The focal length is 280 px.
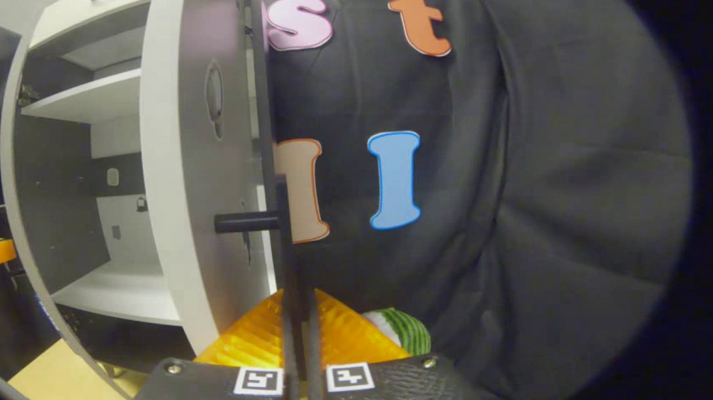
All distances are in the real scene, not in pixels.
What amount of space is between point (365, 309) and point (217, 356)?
846 millimetres

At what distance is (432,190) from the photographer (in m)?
0.80

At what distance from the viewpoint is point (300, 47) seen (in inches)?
24.00

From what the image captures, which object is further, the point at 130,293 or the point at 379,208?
the point at 379,208

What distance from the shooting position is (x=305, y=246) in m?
0.72

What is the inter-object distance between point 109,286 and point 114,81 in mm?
474

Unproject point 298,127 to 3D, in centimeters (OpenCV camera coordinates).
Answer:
(-14.3, -20.9, 65.0)

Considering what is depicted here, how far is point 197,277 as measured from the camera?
80 mm

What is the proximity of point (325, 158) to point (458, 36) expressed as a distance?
0.70 metres

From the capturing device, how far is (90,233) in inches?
16.40

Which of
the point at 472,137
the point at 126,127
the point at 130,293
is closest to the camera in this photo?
the point at 130,293

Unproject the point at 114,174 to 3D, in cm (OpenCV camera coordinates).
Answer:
(-59.1, -6.4, 46.4)

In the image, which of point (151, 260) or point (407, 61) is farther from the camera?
point (407, 61)

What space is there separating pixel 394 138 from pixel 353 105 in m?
0.15

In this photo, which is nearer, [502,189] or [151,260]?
[151,260]

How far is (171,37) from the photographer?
0.198 feet

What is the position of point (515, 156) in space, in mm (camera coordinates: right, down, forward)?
(578, -158, 832)

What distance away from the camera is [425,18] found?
69.5 cm

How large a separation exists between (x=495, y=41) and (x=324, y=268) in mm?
1123

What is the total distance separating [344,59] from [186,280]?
741 millimetres

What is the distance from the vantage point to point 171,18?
58 mm

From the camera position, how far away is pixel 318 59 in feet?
2.07

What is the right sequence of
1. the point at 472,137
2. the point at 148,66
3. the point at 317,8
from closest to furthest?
the point at 148,66 → the point at 317,8 → the point at 472,137
